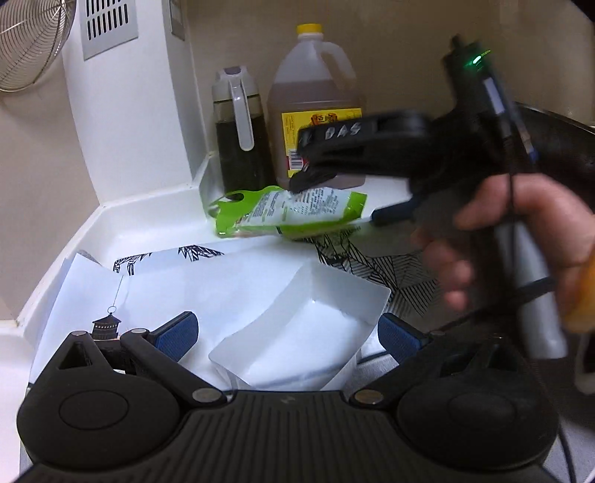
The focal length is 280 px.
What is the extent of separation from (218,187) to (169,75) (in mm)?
201

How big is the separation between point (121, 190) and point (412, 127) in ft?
1.16

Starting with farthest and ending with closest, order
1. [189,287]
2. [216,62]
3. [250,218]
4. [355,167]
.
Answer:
[216,62] > [250,218] > [189,287] > [355,167]

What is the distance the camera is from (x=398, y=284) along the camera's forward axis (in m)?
0.22

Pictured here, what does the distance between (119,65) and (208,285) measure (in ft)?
0.94

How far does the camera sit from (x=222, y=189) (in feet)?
1.40

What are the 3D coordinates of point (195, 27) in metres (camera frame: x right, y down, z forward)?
(-0.155, -0.359, 0.321)

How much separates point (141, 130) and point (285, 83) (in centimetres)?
19.8

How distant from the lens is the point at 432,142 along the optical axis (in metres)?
0.13

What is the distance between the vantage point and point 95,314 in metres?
0.21

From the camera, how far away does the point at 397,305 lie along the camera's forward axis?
203 mm

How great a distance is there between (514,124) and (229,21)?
1.438 ft

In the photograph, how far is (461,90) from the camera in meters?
0.11

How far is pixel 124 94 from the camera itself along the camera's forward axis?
25.4 cm

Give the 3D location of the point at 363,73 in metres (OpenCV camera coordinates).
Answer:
(0.130, -0.312, 0.409)

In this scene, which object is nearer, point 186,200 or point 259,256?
point 259,256

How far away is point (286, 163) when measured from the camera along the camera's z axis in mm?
381

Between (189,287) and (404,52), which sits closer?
(189,287)

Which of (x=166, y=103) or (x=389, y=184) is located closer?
(x=166, y=103)

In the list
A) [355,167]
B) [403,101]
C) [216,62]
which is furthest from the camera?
[403,101]

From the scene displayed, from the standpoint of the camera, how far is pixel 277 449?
0.04m

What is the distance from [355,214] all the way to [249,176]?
0.19 m

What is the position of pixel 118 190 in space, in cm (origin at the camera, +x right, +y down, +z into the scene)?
(-23.7, -8.0, 32.1)
